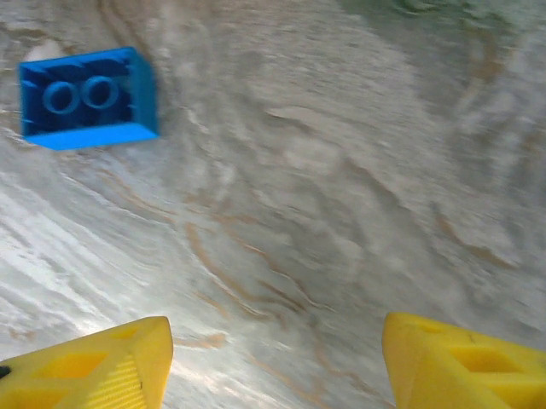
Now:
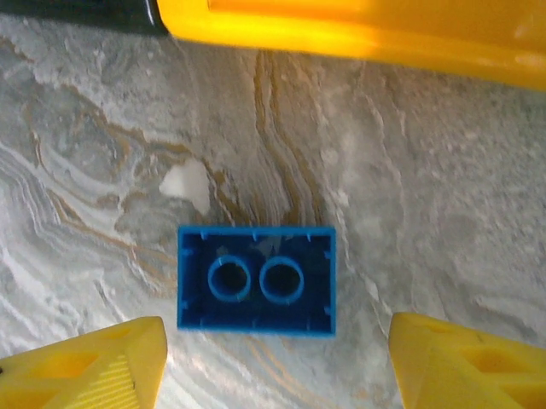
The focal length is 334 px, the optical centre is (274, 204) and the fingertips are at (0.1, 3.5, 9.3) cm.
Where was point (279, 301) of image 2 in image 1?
[98, 107]
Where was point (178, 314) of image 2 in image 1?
[23, 128]
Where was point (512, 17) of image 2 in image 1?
out of view
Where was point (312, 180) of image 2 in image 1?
[141, 42]
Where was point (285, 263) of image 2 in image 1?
[102, 80]
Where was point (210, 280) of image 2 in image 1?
[45, 101]
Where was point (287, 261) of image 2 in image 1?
[103, 78]
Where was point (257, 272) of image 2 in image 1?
[79, 89]
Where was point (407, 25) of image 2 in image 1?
out of view
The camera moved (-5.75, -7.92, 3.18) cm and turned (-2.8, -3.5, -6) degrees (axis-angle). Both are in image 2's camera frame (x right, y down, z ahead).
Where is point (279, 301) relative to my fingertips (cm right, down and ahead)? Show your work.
Same point in image 1: (98, 107)
Lens distortion: small
With the camera's turn undone = (98, 107) rotated by (2.8, 3.5, 6) degrees = (132, 75)
Disparity in y = 75 - 301 = -226 px
Pixels from centre = 75 - 204 = -129 px
Depth = (focal length · move down - pixels from centre · move ahead) / disparity = (334 · (-7.92) - (-129) · 3.18) / (-226) = (-2645.28 - (-410.22)) / (-226) = -2235.06 / (-226) = 9.9 cm
Right of the camera = (x - centre x) · depth / focal length = (279 - 274) · 9.9 / 334 = 0.1 cm
Down from the camera = (y - centre y) · depth / focal length = (301 - 204) · 9.9 / 334 = 2.9 cm
From the fingertips = (right, down, depth) - fingertips = (0.1, 2.9, 9.9) - (0.1, 3.5, 9.3) = (0.0, -0.6, 0.6) cm
Between the fingers? maybe
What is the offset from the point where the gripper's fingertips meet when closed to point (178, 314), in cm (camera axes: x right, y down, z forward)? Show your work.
Same point in image 1: (23, 128)
Lens distortion: small
With the camera's turn undone = (23, 128) rotated by (2.8, 3.5, 6) degrees = (60, 90)
Disparity in y = 90 - 314 = -224 px
Pixels from centre = 90 - 204 = -114 px
Depth = (focal length · move down - pixels from centre · move ahead) / disparity = (334 · (-7.92) - (-114) · 3.18) / (-224) = (-2645.28 - (-362.52)) / (-224) = -2282.76 / (-224) = 10.2 cm
Right of the camera = (x - centre x) · depth / focal length = (178 - 274) · 10.2 / 334 = -2.9 cm
Down from the camera = (y - centre y) · depth / focal length = (314 - 204) · 10.2 / 334 = 3.4 cm
From the fingertips = (right, down, depth) - fingertips = (-2.9, 3.4, 10.2) - (0.1, 3.5, 9.3) = (-3.0, -0.1, 0.9) cm
Between the fingers? maybe
